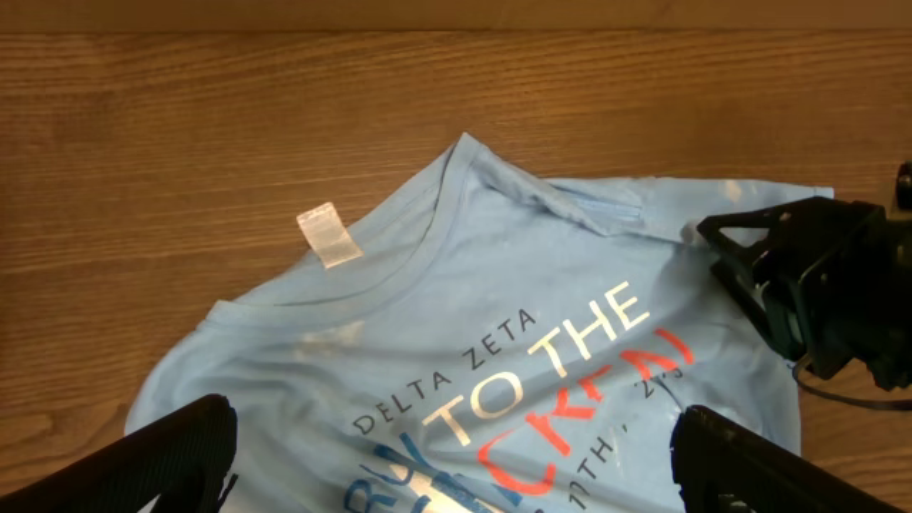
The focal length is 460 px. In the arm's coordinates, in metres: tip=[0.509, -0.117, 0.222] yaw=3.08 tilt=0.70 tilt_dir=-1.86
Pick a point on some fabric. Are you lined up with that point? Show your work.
Fabric: pixel (460, 375)
Going straight down, the gripper lands at: (391, 380)
Error right in the image ≈ 0.048 m
Error up in the image ≈ 0.004 m
Image right, in the arm's axes = (cos(yaw), sin(yaw)) = (cos(3.08), sin(3.08)) = (-0.998, 0.062)
Image up, in the arm's axes = (-sin(yaw), cos(yaw)) = (-0.062, -0.998)
Move = error right × image right + error up × image up = 0.048 × (-0.998, 0.062) + 0.004 × (-0.062, -0.998) = (-0.048, -0.001) m
Target = tip + move = (0.509, -0.117) + (-0.048, -0.001) = (0.461, -0.118) m
Distance to move = √((-0.048)² + (-0.001)²) = 0.048 m
Lined up (within 0.02 m)? 0.048 ≥ 0.02, so no
